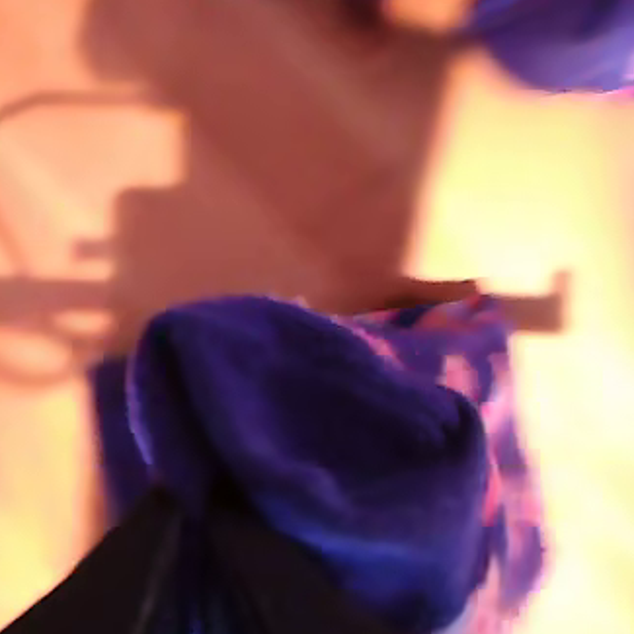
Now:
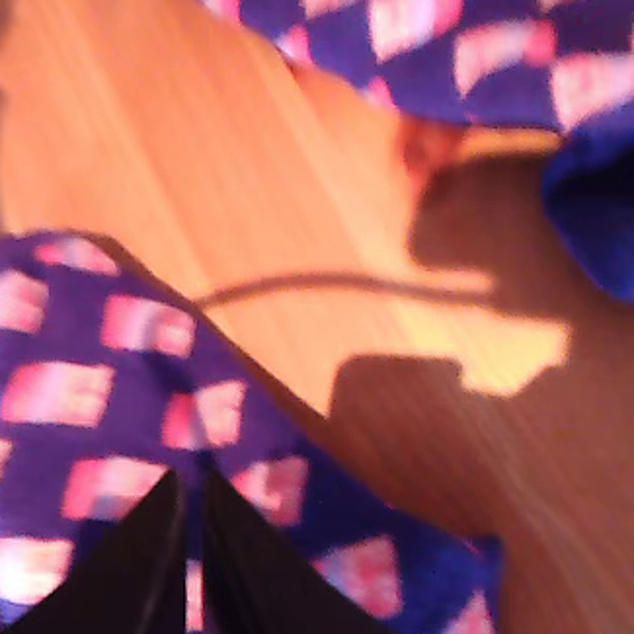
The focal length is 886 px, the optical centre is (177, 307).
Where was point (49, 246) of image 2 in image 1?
moved
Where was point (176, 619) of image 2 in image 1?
on the gripper
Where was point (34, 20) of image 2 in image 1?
out of view
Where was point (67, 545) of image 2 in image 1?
hidden
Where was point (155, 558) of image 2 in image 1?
on the gripper
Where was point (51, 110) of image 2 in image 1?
[15, 26]
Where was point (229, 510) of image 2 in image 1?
on the gripper
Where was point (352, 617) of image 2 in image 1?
on the gripper
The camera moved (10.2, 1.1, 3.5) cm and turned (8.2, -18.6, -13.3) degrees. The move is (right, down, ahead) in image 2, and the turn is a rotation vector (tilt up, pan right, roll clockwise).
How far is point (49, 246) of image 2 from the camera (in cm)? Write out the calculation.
In image 1: it moved, so can't triangulate
Depth by eye ~ 24.0 cm
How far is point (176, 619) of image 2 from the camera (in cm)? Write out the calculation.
In image 1: it moves with the camera, so can't triangulate
Depth by eye ~ 11.0 cm
